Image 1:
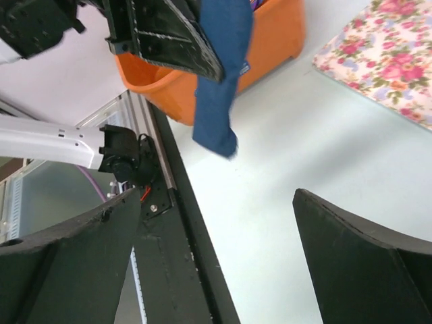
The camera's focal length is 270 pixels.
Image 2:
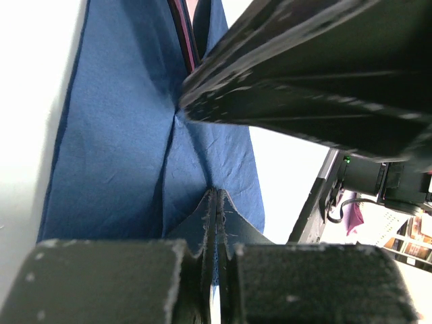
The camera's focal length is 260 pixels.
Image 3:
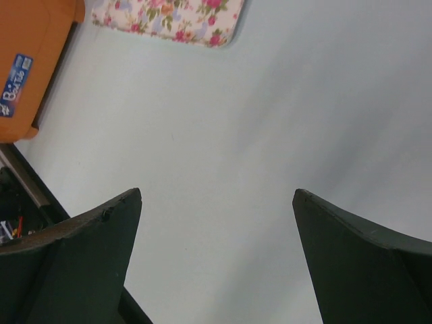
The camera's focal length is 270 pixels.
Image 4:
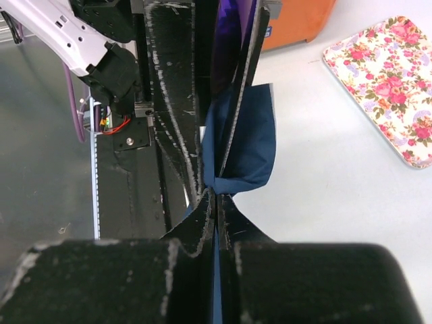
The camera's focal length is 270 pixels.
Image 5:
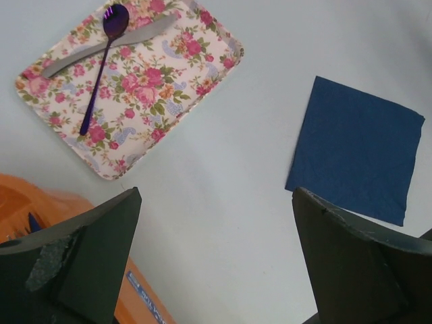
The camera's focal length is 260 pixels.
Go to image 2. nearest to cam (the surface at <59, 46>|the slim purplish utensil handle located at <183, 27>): surface at <59, 46>
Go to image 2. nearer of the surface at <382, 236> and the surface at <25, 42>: surface at <25, 42>
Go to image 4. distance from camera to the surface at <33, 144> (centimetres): 53.4
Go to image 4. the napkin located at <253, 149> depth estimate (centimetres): 13.2
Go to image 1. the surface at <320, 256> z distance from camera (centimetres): 11.2
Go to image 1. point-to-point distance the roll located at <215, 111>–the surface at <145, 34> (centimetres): 8.6
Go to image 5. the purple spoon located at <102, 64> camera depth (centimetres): 40.1
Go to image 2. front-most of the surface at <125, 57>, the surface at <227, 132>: surface at <125, 57>
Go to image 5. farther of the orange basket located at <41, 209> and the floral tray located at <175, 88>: floral tray
